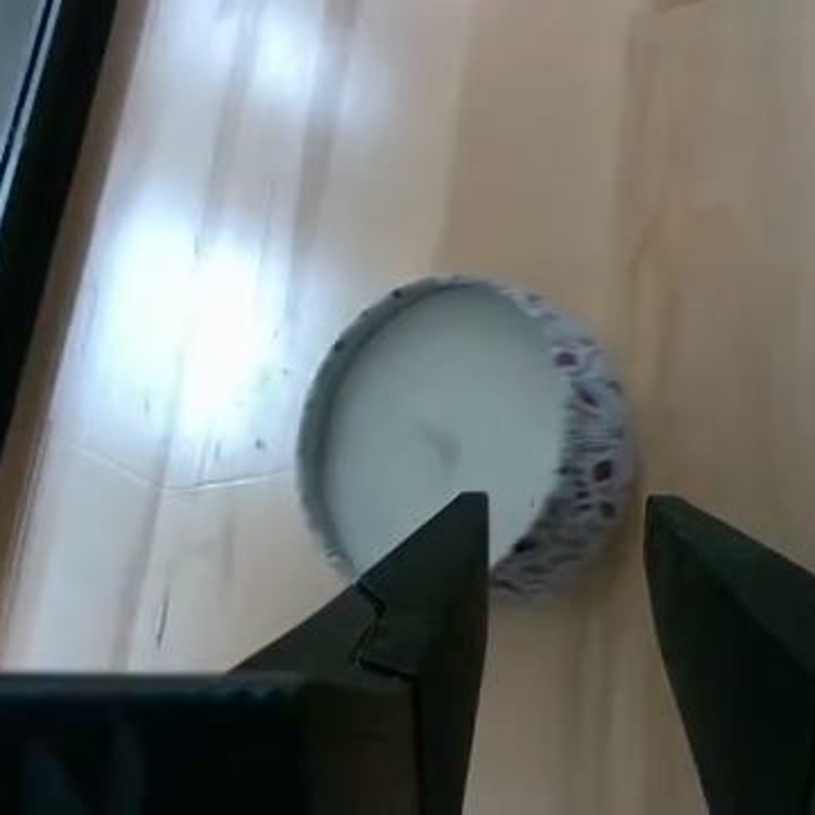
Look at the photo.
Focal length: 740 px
### Looking at this frame, should the TCP go left to align with the white candle tin at (x=462, y=462)? Write 1 for yes and 0 for no.
1

### In gripper-forward terms, how far away is the white candle tin at (x=462, y=462) from the tips? Tell me briefly.
Roughly 0.9 inches ahead of the tips.

